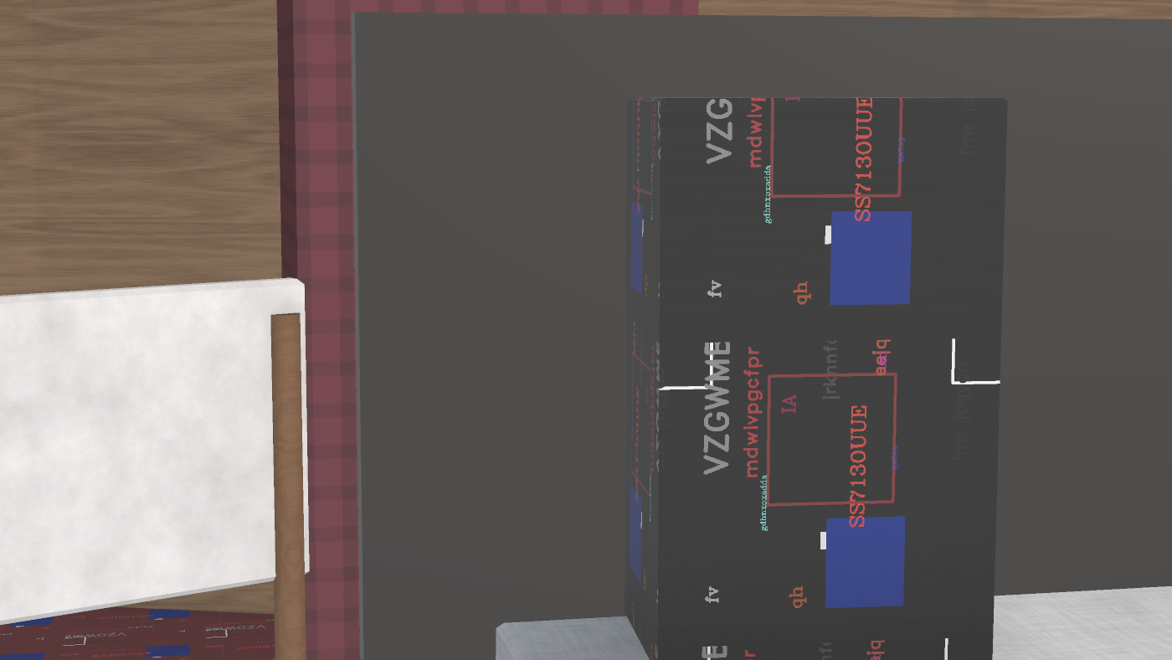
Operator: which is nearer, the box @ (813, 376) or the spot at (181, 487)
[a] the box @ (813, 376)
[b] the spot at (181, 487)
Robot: [a]
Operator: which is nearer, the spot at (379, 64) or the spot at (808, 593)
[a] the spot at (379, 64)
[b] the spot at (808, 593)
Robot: [b]
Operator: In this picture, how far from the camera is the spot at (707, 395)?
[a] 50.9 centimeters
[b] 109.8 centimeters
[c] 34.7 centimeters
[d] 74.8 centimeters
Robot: [a]
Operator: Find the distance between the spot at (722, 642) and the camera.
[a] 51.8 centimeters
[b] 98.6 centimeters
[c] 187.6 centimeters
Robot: [a]
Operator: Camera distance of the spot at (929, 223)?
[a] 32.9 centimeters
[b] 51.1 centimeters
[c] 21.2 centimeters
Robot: [b]
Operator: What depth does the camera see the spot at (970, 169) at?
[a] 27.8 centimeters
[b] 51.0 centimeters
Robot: [b]
